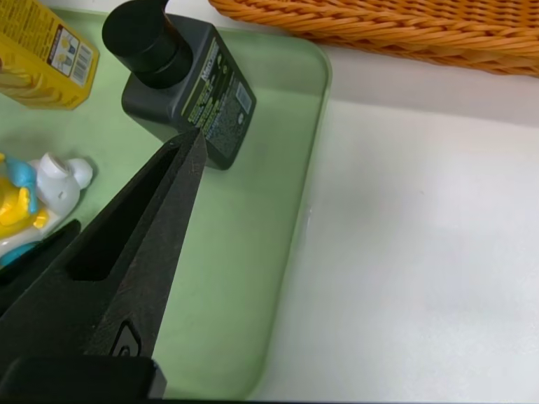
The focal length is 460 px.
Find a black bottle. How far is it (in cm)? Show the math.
Pixel: (186, 93)
Endpoints: (131, 117), (227, 48)
Span in the image = √((227 − 131)² + (117 − 48)²) = 118 px
Physical span ≈ 6.9 cm
Depth = focal length × physical span / span in the image = 460 × 6.9 / 118 = 26.9 cm
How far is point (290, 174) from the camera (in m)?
0.333
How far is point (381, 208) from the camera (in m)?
0.323
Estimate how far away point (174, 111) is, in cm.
24.4
